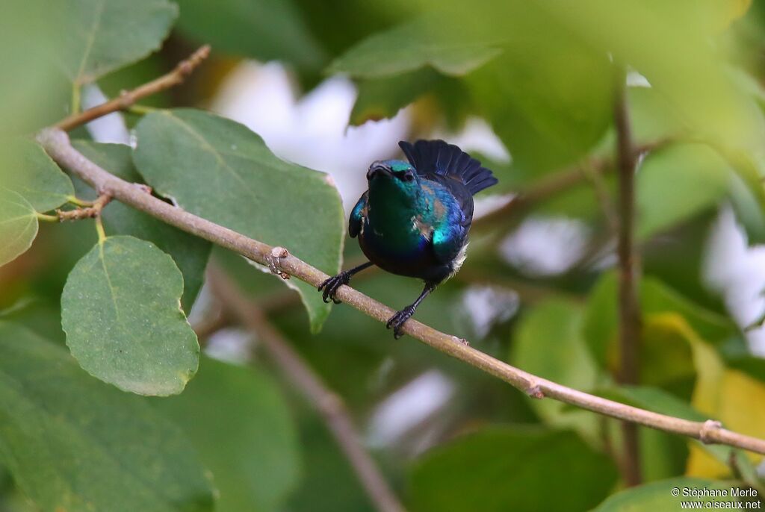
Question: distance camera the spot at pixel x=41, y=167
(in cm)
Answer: Approximately 32.1 cm.

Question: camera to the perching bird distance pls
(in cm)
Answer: Approximately 37.8 cm.

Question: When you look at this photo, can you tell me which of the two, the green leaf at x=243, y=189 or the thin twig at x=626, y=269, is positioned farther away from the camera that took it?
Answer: The thin twig.

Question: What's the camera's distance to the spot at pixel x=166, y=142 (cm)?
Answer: Approximately 36.0 cm.

